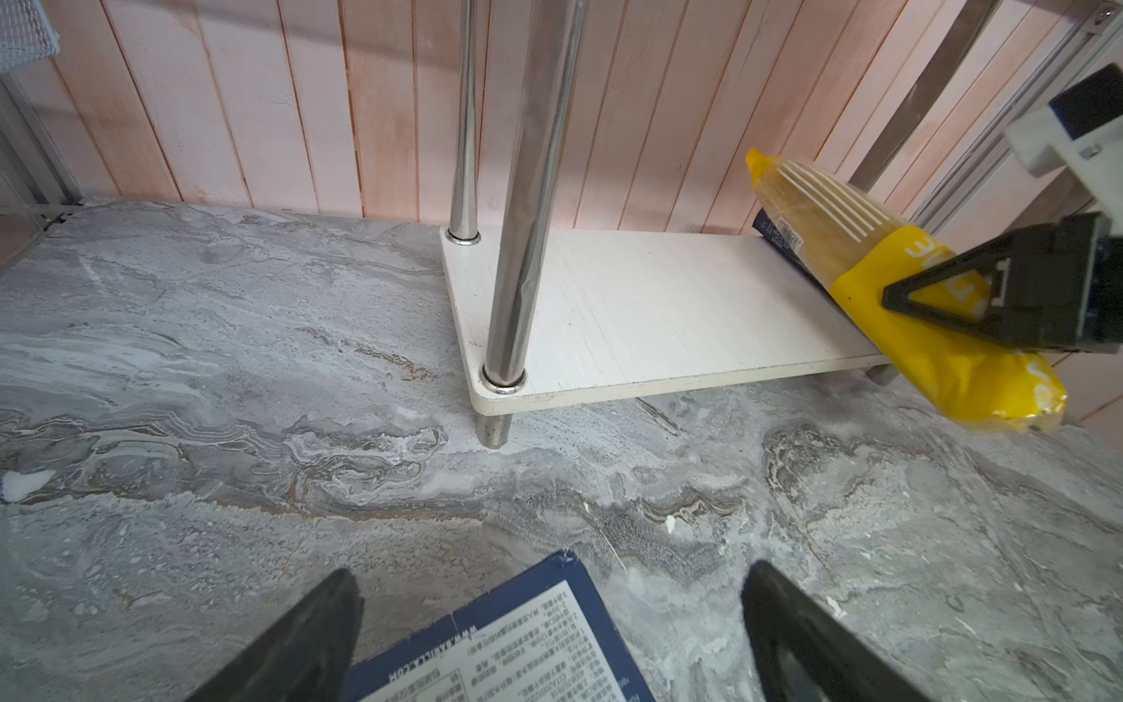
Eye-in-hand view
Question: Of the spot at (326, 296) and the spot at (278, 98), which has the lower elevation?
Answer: It's the spot at (326, 296).

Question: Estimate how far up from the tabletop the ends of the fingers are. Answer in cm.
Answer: I'd estimate 15.2 cm.

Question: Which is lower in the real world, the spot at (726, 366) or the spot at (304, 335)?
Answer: The spot at (304, 335) is lower.

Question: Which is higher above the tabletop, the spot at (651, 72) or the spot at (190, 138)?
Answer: The spot at (651, 72) is higher.

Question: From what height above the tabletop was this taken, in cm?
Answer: It's 25.2 cm up.

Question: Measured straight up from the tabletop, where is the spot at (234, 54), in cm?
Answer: Its height is 12.4 cm.

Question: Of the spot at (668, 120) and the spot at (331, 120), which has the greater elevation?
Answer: The spot at (668, 120) is higher.

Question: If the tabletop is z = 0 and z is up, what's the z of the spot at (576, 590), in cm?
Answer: Its height is 7.3 cm.

